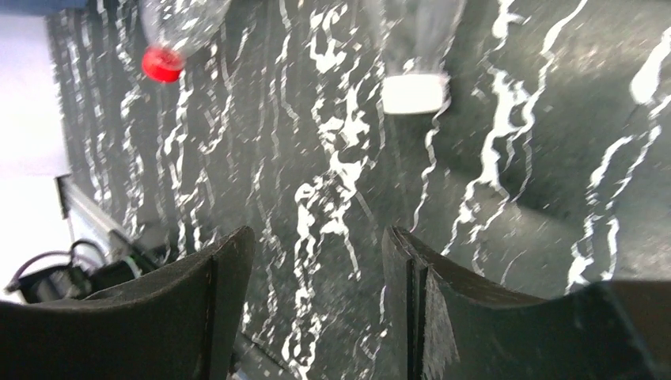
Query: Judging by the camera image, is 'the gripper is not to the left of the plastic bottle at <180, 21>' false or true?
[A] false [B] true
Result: B
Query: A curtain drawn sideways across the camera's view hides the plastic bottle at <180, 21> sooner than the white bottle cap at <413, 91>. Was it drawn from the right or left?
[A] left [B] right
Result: A
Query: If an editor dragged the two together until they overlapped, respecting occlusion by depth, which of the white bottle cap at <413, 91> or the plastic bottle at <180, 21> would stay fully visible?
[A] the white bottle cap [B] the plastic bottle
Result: A
